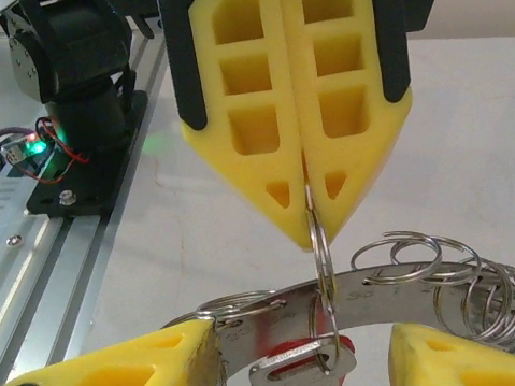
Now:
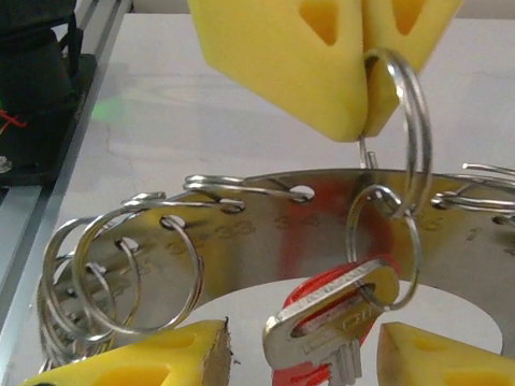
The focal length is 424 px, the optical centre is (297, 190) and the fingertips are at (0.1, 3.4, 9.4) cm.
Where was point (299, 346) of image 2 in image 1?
out of view
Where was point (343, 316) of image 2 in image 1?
[309, 372]
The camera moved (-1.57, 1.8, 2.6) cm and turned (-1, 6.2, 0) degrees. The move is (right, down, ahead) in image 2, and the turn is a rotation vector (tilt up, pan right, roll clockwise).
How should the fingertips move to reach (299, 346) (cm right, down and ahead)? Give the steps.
Match in image 1: out of view, so can't triangulate
Depth by eye ≈ 8.5 cm
Right of the camera = (x − centre x) × depth / focal length = (299 − 297) × 8.5 / 424 = 0.0 cm
Down from the camera = (y − centre y) × depth / focal length = (346 − 190) × 8.5 / 424 = 3.1 cm
Offset = (right, down, depth) − fingertips = (0.0, 3.1, 8.5) − (0.1, 3.4, 9.4) = (-0.1, -0.3, -0.9) cm
Would closing now pinch that exact spot? yes
